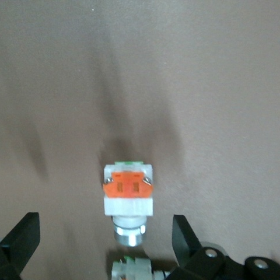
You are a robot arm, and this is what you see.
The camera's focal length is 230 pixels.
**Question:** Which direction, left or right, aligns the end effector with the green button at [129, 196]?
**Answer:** right

